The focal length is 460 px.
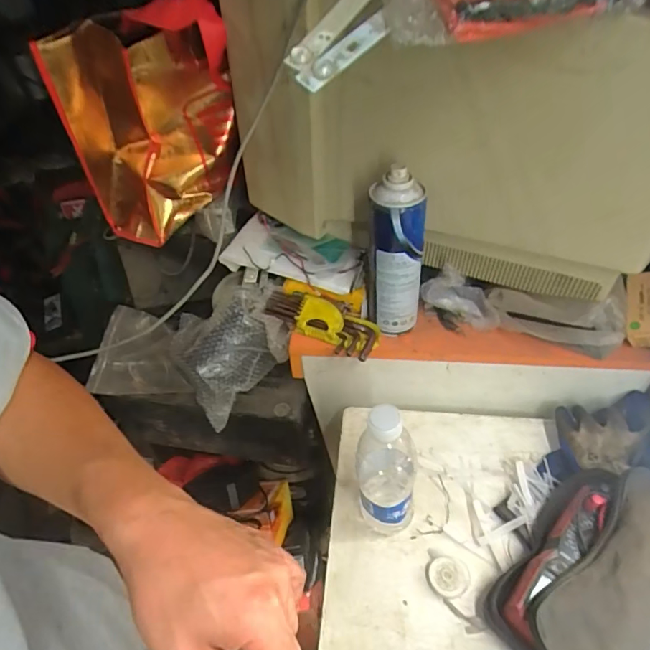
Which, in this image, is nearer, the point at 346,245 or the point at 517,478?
the point at 517,478

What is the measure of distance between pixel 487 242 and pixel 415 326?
15.2cm

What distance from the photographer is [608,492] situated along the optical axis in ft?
1.676

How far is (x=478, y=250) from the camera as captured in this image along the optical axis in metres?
0.556

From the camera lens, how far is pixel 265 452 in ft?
2.586

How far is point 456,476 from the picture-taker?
1.989 feet

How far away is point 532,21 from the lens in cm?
34.4

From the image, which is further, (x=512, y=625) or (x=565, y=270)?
(x=565, y=270)

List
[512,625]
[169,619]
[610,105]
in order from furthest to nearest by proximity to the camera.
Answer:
[512,625], [610,105], [169,619]

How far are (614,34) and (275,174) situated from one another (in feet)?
1.360

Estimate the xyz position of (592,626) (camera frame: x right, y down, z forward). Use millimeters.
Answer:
(249, 280, 431)

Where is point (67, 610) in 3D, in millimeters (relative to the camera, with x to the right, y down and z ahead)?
(-182, 202, 329)

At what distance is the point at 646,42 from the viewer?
35.9 centimetres

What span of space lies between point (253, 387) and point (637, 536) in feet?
1.698

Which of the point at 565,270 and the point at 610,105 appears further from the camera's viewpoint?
the point at 565,270

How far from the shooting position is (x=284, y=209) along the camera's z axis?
0.714 m

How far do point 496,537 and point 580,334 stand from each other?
259mm

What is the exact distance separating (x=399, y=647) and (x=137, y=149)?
0.712m

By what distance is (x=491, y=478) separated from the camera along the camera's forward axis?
592 mm

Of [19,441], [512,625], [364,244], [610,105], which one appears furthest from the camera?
[364,244]

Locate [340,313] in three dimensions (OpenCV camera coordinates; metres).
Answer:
(0.021, -0.015, 0.623)

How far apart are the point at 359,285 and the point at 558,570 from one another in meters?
0.392

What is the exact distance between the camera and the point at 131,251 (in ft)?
2.679
